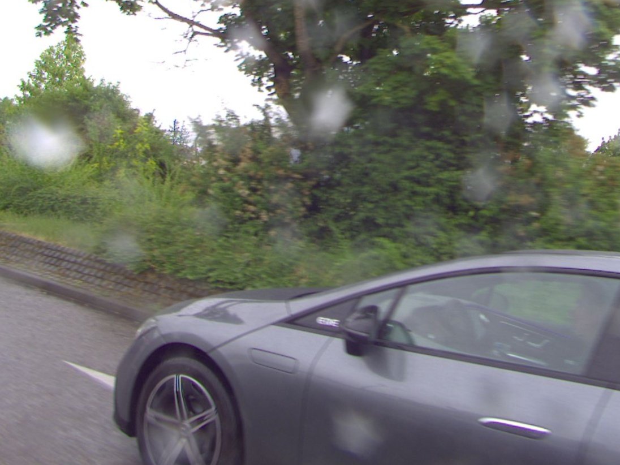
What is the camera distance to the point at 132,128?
1729 cm

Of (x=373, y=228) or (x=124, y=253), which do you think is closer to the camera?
(x=373, y=228)

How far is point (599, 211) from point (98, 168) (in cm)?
1269

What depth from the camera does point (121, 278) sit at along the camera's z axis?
7707mm

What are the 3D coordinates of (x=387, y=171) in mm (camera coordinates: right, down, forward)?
(964, -736, 6879)

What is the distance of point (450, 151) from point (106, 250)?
4.98 metres

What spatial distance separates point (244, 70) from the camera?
10068mm

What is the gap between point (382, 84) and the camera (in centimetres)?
775

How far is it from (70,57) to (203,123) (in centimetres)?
3894

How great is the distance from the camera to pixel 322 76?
30.2 feet

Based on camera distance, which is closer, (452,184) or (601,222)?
(601,222)

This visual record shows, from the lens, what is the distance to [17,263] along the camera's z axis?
8.72m

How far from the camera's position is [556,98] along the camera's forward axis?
310 inches

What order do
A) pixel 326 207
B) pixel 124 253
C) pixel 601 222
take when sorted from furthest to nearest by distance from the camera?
1. pixel 326 207
2. pixel 124 253
3. pixel 601 222

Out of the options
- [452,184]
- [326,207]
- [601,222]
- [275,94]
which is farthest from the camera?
[275,94]

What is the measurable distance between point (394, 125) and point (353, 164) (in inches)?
40.8

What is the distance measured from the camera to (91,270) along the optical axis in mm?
8000

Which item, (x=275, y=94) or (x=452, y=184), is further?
(x=275, y=94)

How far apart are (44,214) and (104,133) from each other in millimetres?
5500

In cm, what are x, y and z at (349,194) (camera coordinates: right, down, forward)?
(54, -49, 741)

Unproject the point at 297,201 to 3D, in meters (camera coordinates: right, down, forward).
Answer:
(-0.16, -0.43, 7.73)

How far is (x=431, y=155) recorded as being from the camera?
22.8 feet

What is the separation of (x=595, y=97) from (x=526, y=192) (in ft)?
4.97
